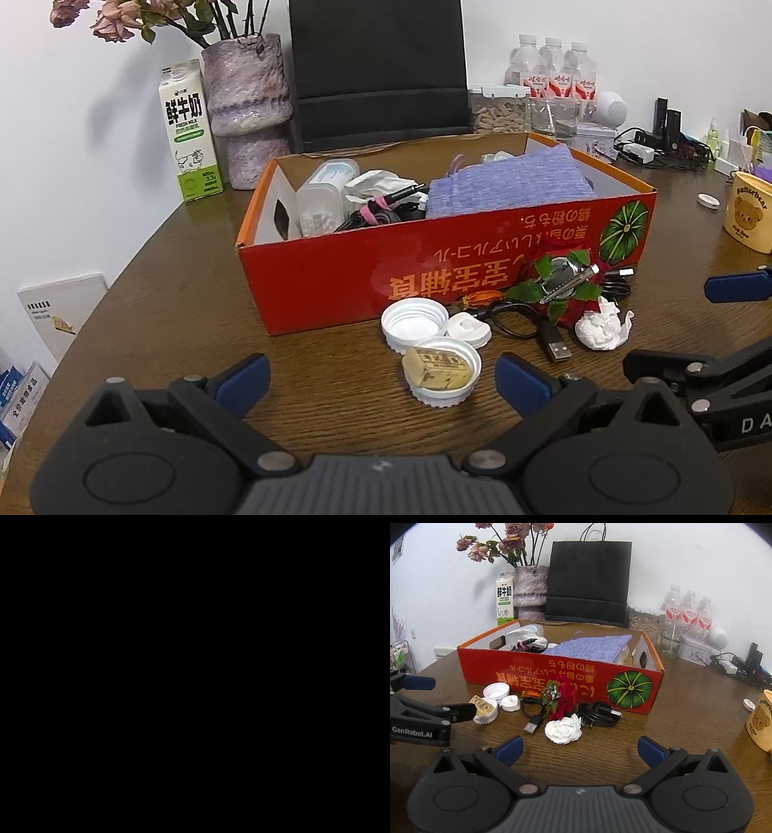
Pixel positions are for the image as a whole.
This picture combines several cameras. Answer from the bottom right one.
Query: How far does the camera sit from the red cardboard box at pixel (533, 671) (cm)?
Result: 23.7cm
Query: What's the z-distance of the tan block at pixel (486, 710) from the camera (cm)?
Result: 20.3cm
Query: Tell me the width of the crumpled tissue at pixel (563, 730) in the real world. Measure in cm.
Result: 2.7cm
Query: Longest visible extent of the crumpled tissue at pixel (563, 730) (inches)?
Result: 1.6in
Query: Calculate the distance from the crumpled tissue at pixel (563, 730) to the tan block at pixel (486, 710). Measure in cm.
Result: 10.5cm
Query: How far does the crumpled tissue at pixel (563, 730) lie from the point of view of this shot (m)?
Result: 0.190m
